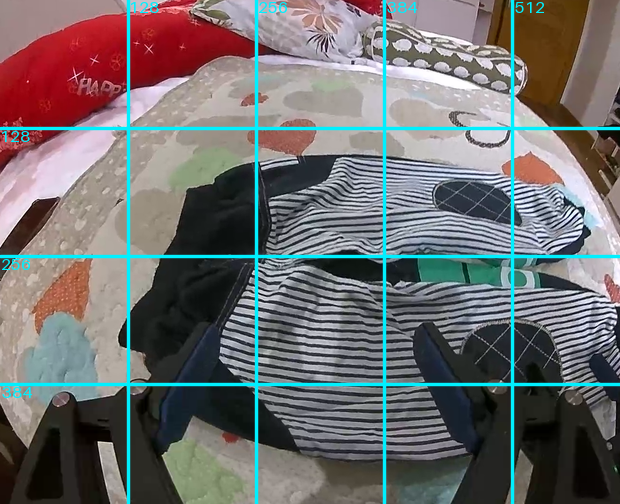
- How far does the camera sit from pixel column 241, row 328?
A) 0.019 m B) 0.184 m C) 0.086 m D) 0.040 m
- B)
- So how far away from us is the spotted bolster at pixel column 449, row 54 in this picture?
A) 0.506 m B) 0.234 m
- A)
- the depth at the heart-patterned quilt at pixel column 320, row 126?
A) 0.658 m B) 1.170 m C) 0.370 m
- C)
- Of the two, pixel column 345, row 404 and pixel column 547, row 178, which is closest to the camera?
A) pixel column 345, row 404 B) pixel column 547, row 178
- A)
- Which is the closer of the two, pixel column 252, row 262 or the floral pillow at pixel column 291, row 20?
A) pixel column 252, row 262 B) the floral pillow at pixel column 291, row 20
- A)
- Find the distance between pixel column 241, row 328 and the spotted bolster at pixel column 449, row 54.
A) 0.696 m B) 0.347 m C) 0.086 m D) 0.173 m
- A)
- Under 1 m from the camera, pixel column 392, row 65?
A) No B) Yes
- B)
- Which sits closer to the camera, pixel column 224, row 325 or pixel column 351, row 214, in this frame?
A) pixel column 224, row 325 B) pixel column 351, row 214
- A)
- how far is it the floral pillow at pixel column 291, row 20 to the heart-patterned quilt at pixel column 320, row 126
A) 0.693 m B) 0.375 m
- B)
